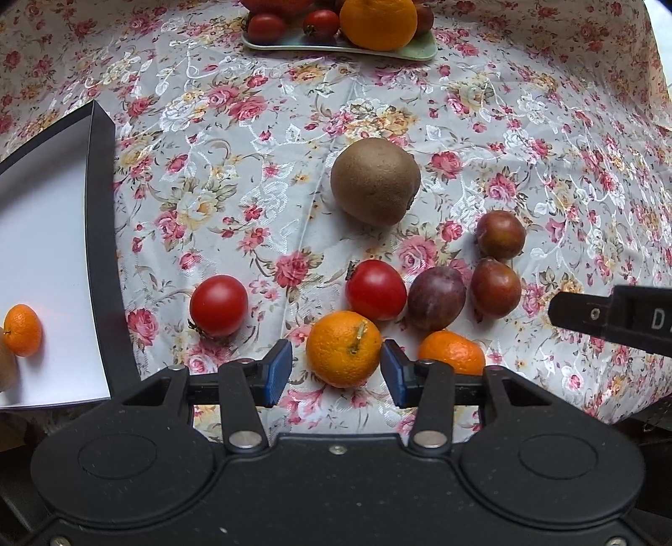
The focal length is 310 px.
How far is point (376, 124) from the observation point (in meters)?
0.219

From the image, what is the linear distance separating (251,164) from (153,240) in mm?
86

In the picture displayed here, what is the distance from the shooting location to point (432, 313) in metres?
0.171

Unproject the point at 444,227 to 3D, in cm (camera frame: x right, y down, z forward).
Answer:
(7.3, -3.2, 20.7)

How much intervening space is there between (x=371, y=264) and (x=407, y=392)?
9.2 cm

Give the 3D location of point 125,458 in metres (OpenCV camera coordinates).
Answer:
(-0.044, 0.038, 0.045)

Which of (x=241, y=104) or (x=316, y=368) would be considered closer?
(x=316, y=368)

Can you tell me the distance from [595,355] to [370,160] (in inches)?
9.93

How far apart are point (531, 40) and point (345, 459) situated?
47.5 centimetres

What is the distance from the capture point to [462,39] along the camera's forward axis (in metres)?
0.256

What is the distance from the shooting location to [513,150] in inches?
8.93

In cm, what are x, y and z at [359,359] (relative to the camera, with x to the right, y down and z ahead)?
(1.0, 4.3, 15.2)

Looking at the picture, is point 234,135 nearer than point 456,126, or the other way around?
point 234,135

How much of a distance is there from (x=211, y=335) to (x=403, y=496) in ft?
0.475

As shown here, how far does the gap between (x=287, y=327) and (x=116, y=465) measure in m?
0.143

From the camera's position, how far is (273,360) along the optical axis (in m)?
0.114

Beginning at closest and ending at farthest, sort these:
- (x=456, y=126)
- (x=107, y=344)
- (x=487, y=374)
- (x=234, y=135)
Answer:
(x=487, y=374) → (x=107, y=344) → (x=234, y=135) → (x=456, y=126)

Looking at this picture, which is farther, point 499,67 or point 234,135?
point 499,67

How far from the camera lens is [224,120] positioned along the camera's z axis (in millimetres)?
208

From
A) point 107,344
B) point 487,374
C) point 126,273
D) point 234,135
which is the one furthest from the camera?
point 234,135

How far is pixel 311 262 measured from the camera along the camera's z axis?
0.194 metres

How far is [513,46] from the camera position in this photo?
0.270 metres

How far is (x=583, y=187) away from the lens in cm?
23.2
